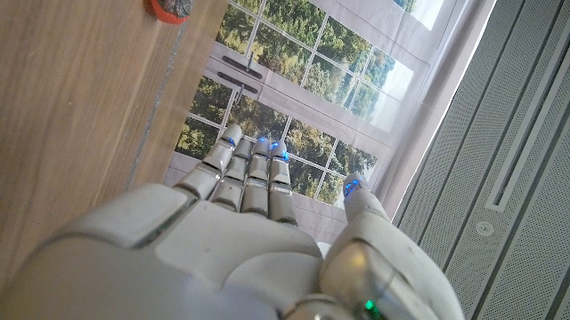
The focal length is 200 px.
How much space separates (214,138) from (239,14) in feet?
1.143

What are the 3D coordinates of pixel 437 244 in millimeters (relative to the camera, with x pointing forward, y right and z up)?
(1256, 939, -449)

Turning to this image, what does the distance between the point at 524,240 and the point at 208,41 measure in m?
1.525

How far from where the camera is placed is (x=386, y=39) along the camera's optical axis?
71.4 centimetres

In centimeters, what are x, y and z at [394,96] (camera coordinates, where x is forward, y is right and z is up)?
(76.4, 40.8, 25.1)

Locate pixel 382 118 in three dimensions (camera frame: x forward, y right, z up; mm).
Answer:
(769, 363, 173)

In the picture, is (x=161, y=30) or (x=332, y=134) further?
(x=332, y=134)

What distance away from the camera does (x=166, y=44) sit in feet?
1.013

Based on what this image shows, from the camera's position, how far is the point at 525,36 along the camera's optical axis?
1.207 m

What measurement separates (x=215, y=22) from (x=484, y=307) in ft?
5.236

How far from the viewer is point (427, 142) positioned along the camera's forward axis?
806mm

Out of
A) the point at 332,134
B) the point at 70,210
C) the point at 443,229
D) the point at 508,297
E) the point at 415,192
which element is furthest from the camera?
the point at 415,192

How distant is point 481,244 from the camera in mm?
1072

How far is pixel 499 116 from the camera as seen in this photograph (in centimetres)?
118.9

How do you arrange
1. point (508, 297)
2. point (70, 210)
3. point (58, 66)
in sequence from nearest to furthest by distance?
point (58, 66), point (70, 210), point (508, 297)

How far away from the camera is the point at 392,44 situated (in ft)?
2.372

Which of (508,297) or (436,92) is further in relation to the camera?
(508,297)

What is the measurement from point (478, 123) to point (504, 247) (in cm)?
70.3

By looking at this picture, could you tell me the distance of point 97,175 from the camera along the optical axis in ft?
0.856

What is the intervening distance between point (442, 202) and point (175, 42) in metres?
1.598

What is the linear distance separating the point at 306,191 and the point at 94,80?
0.634 meters

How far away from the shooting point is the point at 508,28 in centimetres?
129.6

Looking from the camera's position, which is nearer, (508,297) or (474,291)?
(508,297)
